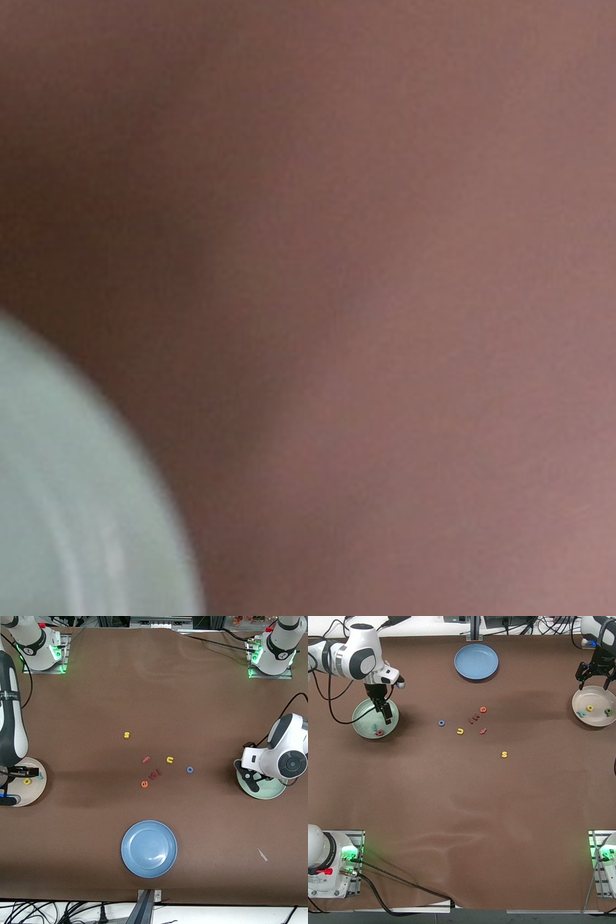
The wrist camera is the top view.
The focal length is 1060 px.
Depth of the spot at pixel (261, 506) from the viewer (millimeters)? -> It's about 230 mm away.
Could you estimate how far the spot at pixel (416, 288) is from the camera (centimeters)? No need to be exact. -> Looks like 23 cm.
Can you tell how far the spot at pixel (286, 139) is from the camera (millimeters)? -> Looks like 209 mm.
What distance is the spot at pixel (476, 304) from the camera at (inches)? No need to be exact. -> 9 in.
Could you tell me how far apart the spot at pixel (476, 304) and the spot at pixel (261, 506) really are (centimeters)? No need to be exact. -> I get 6 cm.
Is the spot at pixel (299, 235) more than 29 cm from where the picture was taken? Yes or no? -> No
